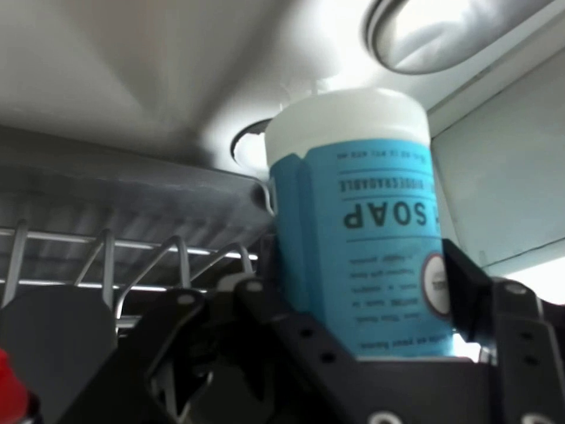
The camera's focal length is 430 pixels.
**Estimate how far from the lens the point at 268,90 is. I need it in inches.**
7.3

**For the point at 208,42 and the point at 413,350, whose distance to the camera is larger?**
point at 208,42

**The soap bottle at 362,226 closer than 2 inches to the lens? Reply YES or NO.**
NO

